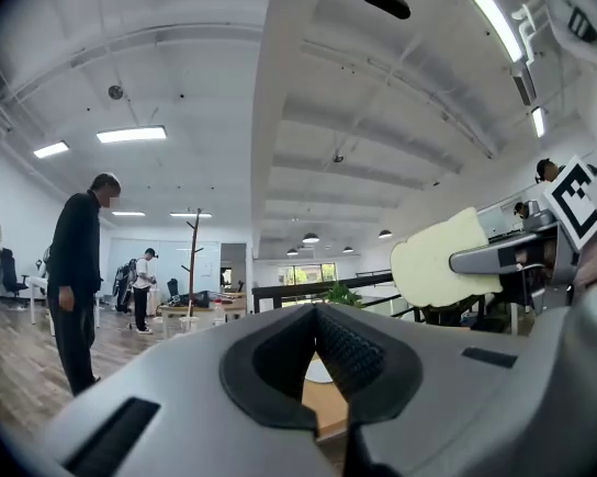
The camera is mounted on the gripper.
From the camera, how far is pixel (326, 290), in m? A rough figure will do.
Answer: 1.28 meters, roughly.
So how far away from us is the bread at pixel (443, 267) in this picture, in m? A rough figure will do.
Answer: About 0.16 meters.
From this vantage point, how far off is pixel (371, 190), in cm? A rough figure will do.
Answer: I'd estimate 528 centimeters.
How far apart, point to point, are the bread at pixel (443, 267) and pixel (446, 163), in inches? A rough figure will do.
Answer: Close to 227 inches.
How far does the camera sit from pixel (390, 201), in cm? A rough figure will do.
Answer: About 614 centimeters from the camera.
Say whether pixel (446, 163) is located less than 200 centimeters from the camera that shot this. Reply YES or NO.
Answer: NO
